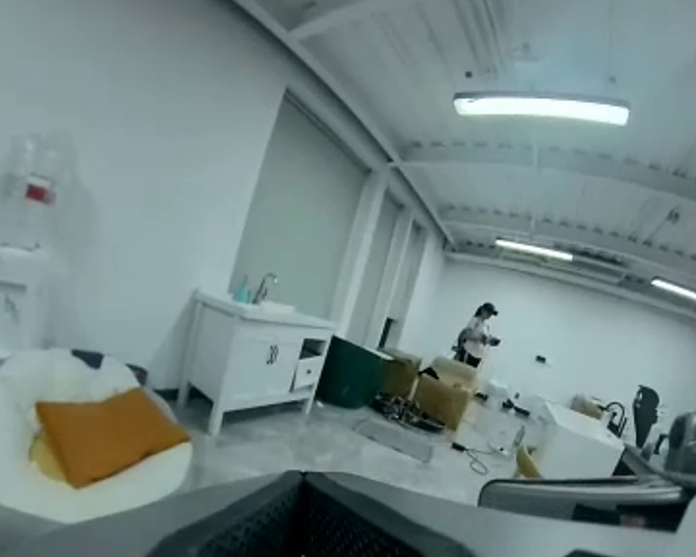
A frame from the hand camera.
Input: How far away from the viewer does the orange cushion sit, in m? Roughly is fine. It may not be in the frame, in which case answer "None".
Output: 0.6 m
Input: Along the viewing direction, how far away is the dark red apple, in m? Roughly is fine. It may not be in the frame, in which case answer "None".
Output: None
